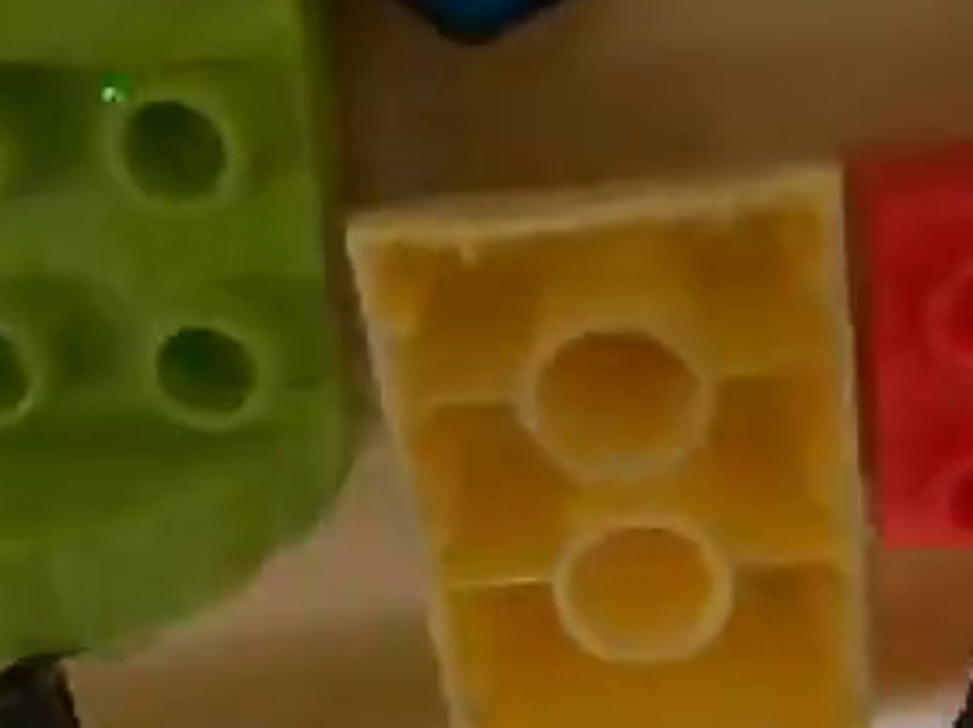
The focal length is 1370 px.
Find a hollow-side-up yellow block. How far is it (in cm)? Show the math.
Location: (638, 495)
Edge pixels: (419, 506), (857, 456)
Size in the image = sqrt((857 - 419)^2 + (506 - 456)^2) = 441 px
True size: about 3.1 cm
Depth = focal length * true size / size in the image = 1370 * 3.1 / 441 = 9.6 cm
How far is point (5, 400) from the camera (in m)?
0.094
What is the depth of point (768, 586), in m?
0.103
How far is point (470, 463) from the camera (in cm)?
10.0
